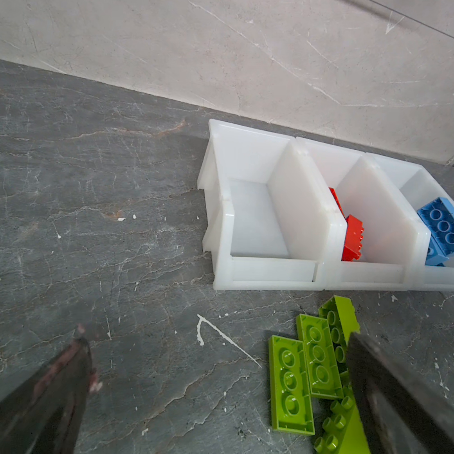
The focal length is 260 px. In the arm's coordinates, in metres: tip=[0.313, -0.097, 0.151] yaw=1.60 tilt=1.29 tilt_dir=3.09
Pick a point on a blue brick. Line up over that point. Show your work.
Blue brick: pixel (451, 239)
Going straight down, the gripper lands at: (167, 433)
Error right in the image ≈ 0.321 m
Error up in the image ≈ 0.177 m
Image right, in the arm's axes = (cos(yaw), sin(yaw)) = (cos(1.60), sin(1.60)) = (-0.029, 1.000)
Image up, in the arm's axes = (-sin(yaw), cos(yaw)) = (-1.000, -0.029)
Move = error right * image right + error up * image up = 0.321 * (-0.029, 1.000) + 0.177 * (-1.000, -0.029) = (-0.186, 0.316) m
Goal = tip + move = (0.313, -0.097) + (-0.186, 0.316) = (0.127, 0.219) m
Distance to move = sqrt((-0.186)^2 + 0.316^2) = 0.367 m
Lined up before the move (within 0.02 m)? 0.367 >= 0.02, so no
